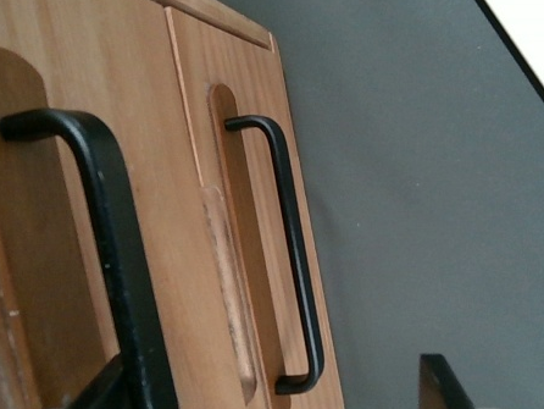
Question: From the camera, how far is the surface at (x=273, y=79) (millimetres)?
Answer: 355

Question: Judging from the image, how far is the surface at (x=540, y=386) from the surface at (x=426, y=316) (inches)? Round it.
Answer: 4

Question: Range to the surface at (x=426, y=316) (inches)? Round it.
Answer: 15

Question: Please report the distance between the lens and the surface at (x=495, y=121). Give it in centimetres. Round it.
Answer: 33

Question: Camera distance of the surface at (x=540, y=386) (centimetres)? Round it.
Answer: 35

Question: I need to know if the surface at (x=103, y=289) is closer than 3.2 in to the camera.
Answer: No.

